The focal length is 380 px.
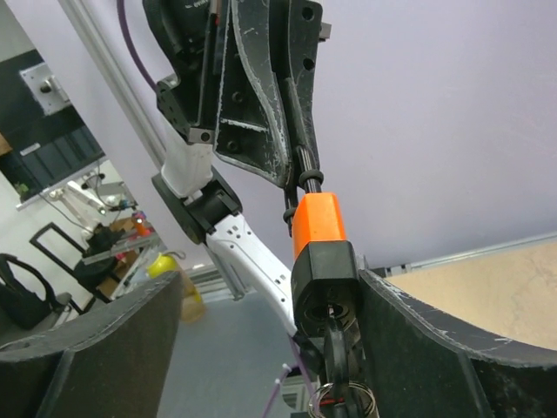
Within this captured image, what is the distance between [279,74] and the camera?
22.2 cm

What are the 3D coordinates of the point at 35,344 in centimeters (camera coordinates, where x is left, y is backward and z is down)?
(4.7, -7.1, 2.6)

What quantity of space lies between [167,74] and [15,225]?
2.39m

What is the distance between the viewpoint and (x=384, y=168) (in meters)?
0.72

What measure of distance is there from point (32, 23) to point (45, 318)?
1848 mm

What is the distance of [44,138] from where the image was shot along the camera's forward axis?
102.9cm

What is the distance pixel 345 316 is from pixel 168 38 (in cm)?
26.5

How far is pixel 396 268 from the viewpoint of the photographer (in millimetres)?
795

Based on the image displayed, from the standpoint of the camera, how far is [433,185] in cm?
72.2

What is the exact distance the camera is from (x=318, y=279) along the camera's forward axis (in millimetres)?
124

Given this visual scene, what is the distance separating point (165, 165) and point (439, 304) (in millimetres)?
501

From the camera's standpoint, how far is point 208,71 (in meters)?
0.24

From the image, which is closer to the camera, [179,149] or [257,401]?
[179,149]

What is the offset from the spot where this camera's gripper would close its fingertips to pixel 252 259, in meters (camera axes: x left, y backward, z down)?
(0.033, -0.401, 0.045)

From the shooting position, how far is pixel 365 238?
2.645 ft

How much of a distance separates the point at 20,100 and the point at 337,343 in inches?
45.43

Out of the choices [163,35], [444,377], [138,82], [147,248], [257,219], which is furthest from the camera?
[147,248]

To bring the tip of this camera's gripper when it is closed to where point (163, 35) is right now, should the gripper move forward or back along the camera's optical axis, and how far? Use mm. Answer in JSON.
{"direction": "forward", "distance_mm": 153}

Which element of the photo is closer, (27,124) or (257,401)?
(257,401)

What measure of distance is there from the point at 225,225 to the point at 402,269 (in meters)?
0.42

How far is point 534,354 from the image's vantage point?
0.219 feet

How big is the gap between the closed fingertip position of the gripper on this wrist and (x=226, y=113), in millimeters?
124

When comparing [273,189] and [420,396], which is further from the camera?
[273,189]

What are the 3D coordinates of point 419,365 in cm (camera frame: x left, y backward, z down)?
(-3.2, -8.7, 3.6)

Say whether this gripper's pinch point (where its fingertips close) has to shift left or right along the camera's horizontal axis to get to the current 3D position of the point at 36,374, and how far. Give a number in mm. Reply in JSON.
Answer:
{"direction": "left", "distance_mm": 33}

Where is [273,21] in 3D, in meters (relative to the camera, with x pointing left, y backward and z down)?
(0.003, -0.224, -0.111)

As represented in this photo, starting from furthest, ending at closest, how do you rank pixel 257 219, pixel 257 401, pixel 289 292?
pixel 257 219, pixel 257 401, pixel 289 292
